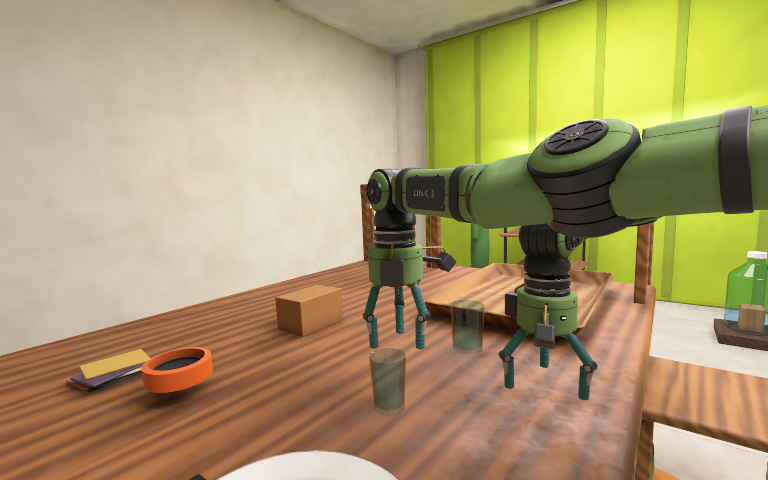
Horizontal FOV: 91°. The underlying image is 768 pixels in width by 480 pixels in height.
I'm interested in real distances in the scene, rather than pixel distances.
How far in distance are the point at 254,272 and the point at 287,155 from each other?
1.23 m

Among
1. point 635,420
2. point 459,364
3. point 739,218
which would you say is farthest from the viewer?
point 739,218

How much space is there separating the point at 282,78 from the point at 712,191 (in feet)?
13.27

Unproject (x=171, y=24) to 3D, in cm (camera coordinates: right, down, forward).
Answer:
(-164.2, -166.5, 292.4)

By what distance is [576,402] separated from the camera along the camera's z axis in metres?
0.62

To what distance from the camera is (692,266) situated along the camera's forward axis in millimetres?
3425

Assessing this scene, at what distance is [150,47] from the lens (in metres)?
2.82

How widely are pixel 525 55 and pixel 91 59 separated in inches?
151.86

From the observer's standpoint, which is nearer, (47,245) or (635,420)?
(635,420)

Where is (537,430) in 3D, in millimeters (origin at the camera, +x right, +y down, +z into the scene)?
(225, 279, 554)

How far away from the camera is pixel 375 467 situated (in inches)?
17.88

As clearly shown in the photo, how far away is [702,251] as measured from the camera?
337.0 centimetres

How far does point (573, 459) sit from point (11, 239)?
10.052 ft

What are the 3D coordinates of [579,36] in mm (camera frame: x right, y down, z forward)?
(1923, -2002, 3722)

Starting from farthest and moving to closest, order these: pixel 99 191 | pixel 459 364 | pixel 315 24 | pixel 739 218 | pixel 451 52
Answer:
pixel 451 52 > pixel 315 24 > pixel 739 218 > pixel 99 191 > pixel 459 364

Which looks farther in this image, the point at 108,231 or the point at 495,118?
the point at 495,118

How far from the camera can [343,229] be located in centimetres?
459.7

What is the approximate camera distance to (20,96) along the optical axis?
2269mm

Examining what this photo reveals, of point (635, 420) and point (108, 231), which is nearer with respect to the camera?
point (635, 420)

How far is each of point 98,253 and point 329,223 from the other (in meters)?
2.25

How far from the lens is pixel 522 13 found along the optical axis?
3.98 metres

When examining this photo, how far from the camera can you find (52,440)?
1.877 ft

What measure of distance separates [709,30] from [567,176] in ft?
13.77
